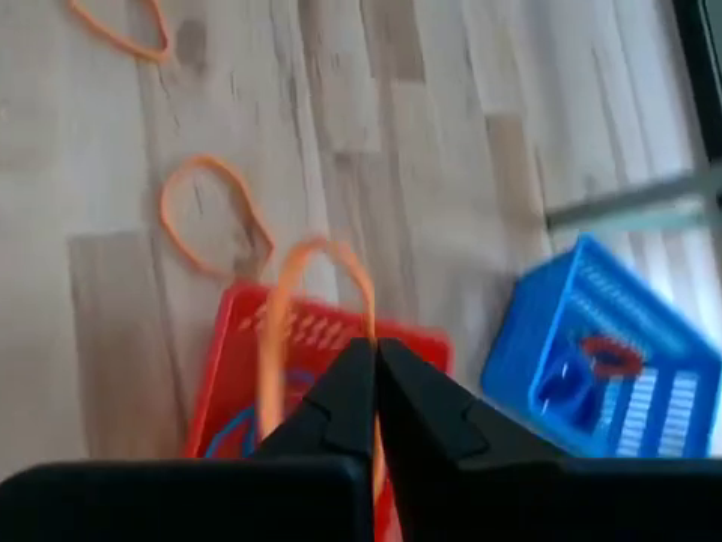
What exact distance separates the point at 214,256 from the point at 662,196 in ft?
0.835

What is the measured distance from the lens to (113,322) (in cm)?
21.7

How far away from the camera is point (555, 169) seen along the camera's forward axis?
1.240ft

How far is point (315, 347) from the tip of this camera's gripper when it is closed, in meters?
0.133

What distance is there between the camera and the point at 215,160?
0.251 m

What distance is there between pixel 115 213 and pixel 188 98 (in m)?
0.073

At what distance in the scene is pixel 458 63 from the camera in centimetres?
34.7

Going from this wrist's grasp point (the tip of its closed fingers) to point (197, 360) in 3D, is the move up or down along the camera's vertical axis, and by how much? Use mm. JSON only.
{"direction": "down", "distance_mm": 25}

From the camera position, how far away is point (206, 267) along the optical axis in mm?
241

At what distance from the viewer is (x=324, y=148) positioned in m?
0.284

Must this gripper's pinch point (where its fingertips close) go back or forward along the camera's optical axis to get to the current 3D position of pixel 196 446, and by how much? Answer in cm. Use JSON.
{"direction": "forward", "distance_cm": 10.3}

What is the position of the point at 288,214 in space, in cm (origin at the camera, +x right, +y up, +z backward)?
(-4.0, 3.1, -26.7)

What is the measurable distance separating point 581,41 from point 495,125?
0.143m

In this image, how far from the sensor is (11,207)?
0.670ft

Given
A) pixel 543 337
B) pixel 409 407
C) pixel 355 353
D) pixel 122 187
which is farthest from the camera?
pixel 543 337

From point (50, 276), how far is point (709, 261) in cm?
51.9

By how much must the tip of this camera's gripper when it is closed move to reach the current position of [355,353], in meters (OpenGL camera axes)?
(-0.006, 0.002, 0.014)

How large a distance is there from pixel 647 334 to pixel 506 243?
11.6cm

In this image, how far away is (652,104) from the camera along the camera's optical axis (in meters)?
0.455

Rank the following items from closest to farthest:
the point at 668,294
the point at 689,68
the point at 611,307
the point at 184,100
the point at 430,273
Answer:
the point at 184,100 → the point at 430,273 → the point at 611,307 → the point at 668,294 → the point at 689,68

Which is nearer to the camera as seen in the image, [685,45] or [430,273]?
[430,273]

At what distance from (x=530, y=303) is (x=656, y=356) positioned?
12.2 centimetres

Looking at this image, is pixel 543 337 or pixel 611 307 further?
pixel 611 307

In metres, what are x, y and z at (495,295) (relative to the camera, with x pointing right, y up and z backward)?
(0.089, -0.017, -0.330)

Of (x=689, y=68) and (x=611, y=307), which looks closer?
(x=611, y=307)

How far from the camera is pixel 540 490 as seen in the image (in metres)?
0.040

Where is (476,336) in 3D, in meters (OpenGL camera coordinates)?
(0.073, -0.042, -0.317)
